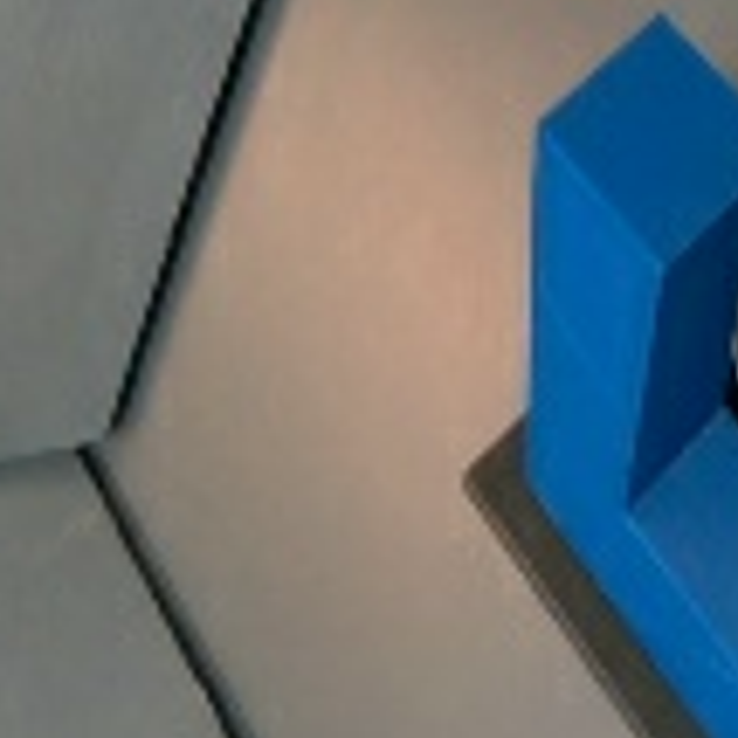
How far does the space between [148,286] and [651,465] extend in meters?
0.228

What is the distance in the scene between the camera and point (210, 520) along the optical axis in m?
0.394

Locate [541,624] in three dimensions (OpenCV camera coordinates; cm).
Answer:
(4.8, 5.3, 29.8)

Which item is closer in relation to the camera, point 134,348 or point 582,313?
point 582,313

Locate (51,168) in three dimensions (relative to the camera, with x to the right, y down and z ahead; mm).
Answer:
(-107, -52, 378)

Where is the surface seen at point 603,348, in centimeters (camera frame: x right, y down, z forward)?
(4.2, -0.3, 19.1)

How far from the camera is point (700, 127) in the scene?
0.566 ft

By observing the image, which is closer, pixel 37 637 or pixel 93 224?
pixel 93 224

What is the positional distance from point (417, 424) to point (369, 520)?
1.26 inches

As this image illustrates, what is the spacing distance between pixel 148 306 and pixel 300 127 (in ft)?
0.316

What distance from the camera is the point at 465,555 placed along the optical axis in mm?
314

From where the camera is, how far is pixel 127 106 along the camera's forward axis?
0.366 m

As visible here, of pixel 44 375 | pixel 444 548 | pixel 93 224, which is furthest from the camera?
pixel 44 375

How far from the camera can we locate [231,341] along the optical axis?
37.9cm

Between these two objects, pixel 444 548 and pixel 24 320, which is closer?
pixel 444 548

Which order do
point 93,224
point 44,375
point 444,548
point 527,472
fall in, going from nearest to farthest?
point 527,472 < point 444,548 < point 93,224 < point 44,375

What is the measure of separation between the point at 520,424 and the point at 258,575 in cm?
14.1

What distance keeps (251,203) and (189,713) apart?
0.137 metres

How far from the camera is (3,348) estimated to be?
409 millimetres

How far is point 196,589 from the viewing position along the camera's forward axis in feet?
1.320

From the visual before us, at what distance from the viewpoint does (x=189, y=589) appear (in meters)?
0.405

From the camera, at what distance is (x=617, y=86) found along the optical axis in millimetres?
178

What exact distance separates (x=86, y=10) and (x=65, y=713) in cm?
18.5
